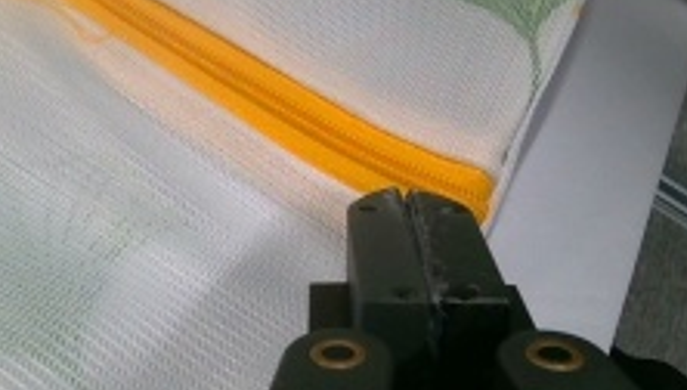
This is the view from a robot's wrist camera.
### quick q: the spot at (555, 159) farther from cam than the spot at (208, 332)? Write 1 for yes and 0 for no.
1

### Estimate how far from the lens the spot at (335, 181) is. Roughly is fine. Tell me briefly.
It's roughly 12 centimetres from the lens.

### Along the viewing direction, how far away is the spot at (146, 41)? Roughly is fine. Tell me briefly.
About 12 centimetres.

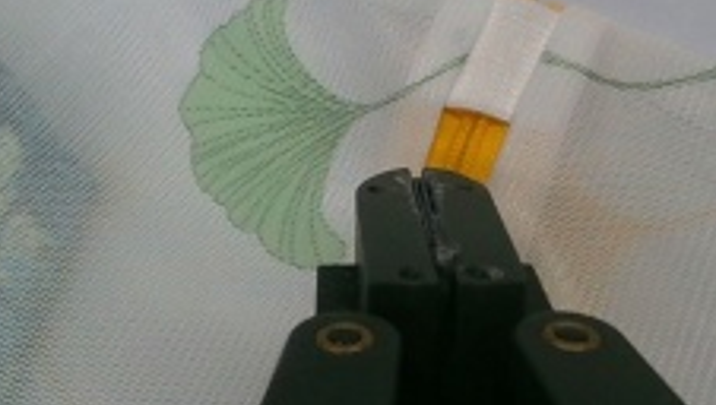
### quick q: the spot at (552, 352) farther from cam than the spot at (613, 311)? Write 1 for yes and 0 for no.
0

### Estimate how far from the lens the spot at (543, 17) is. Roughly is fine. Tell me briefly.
It's roughly 13 centimetres from the lens.

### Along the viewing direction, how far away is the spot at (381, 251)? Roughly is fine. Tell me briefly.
About 8 centimetres.

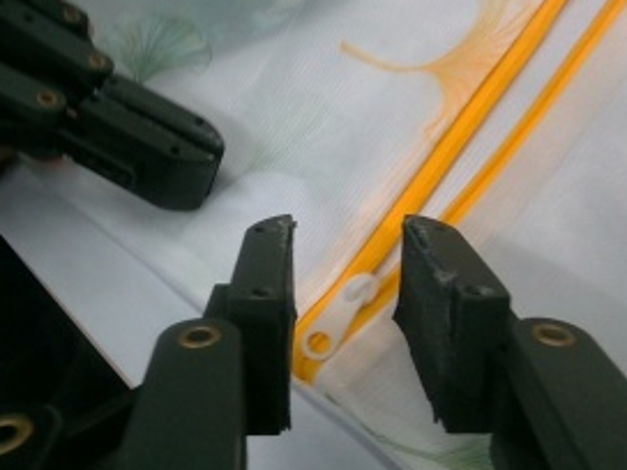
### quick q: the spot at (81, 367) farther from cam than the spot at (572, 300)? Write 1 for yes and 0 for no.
1

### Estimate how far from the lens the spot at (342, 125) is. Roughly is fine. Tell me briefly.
It's roughly 15 centimetres from the lens.

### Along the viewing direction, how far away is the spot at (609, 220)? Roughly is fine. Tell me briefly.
About 11 centimetres.

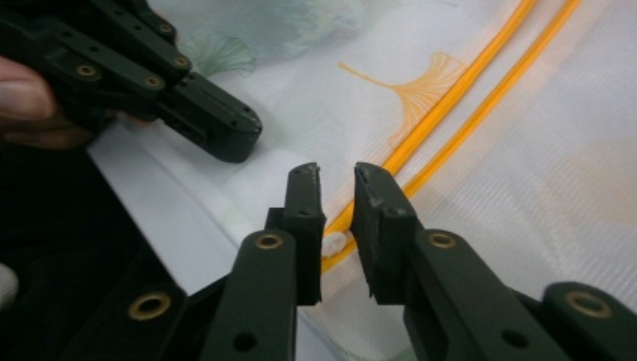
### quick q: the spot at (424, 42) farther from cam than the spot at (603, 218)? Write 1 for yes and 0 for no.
1

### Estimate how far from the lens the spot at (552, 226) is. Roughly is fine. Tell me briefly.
It's roughly 11 centimetres from the lens.

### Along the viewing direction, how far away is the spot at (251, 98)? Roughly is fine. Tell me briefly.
About 18 centimetres.

